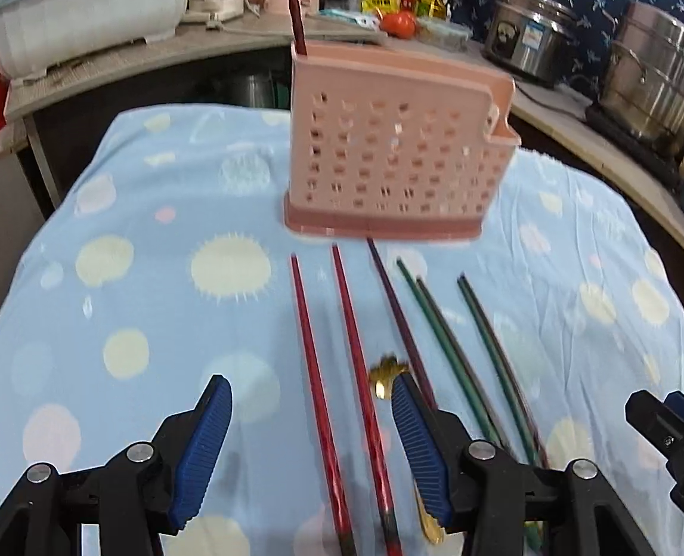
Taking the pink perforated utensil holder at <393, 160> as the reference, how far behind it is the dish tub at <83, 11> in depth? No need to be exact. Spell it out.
one hundred three millimetres
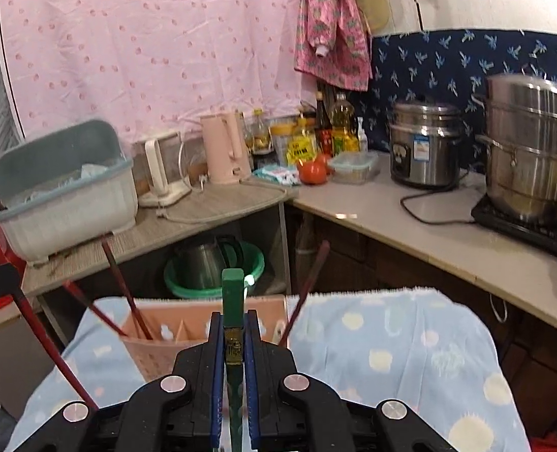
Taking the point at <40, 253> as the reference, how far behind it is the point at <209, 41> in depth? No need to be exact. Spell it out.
three hundred fifty-four millimetres
